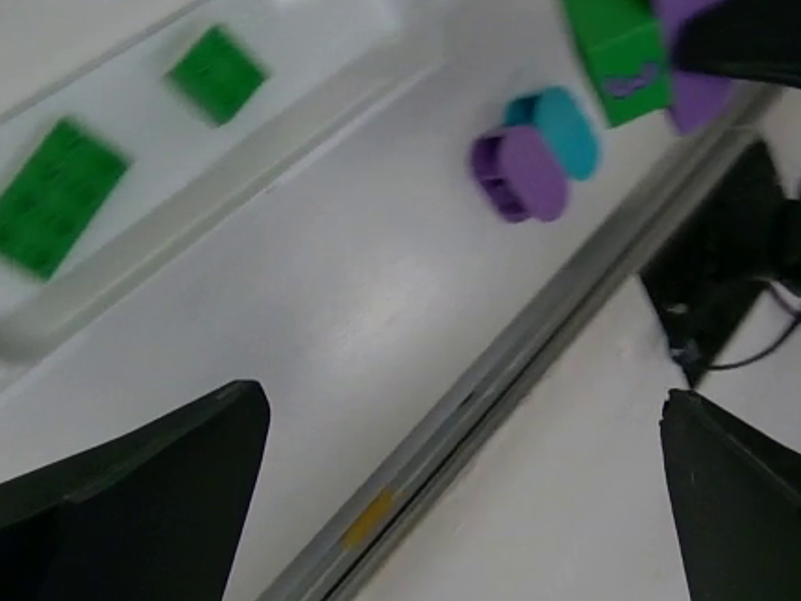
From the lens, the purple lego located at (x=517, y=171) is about 426 millimetres away.
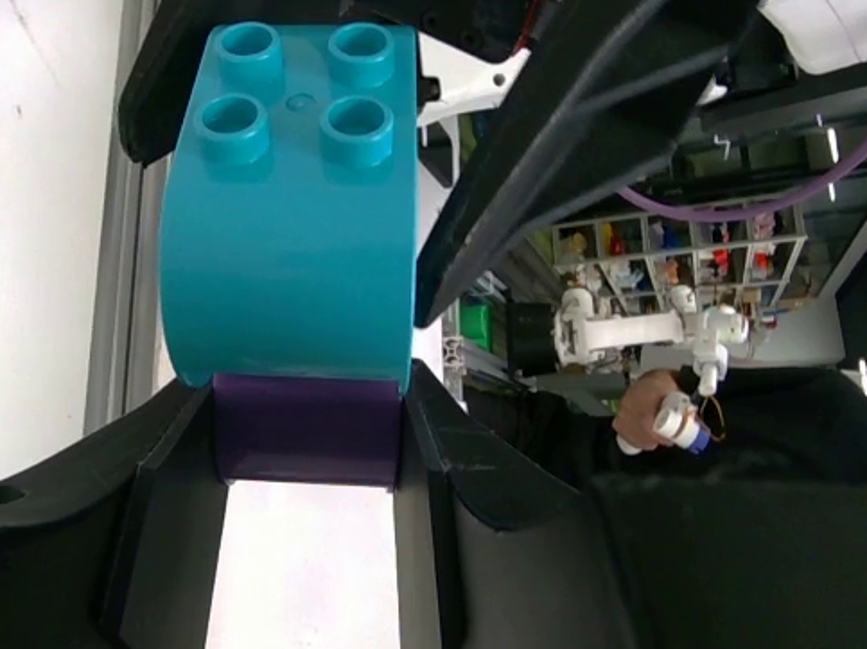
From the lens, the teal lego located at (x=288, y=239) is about 87 millimetres away.
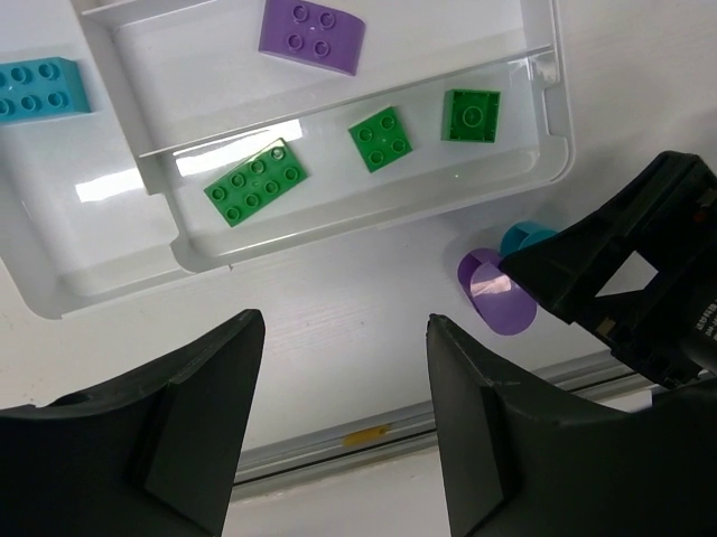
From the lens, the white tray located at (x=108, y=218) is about 307 millimetres away.
